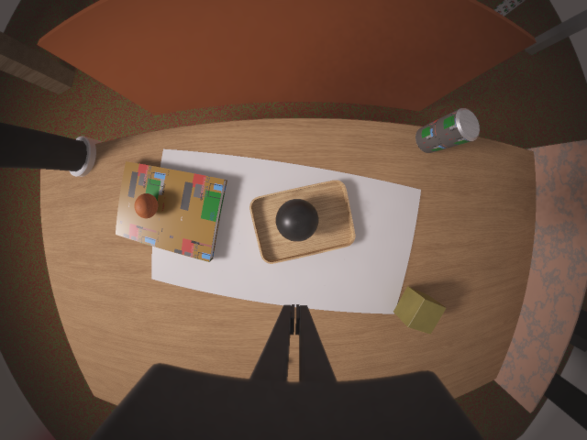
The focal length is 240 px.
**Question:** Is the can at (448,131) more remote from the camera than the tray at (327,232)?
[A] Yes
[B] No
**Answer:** B

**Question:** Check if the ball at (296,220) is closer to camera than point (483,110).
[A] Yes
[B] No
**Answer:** A

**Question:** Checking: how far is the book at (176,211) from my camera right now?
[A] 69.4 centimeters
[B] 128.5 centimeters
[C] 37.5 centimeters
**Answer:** C

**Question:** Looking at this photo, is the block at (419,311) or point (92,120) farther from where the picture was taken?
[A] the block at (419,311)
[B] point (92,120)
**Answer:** B

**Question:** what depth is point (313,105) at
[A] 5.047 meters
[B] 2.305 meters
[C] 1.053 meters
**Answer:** C

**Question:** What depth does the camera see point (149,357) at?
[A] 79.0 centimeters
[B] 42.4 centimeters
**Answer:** B

